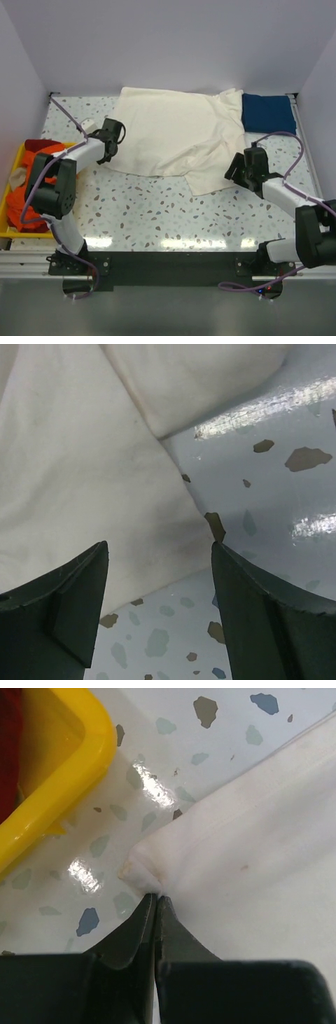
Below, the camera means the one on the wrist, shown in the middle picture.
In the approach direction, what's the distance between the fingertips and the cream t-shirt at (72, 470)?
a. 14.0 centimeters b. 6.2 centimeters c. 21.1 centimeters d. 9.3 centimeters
b

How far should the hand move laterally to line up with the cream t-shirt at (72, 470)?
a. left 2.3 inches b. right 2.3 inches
a

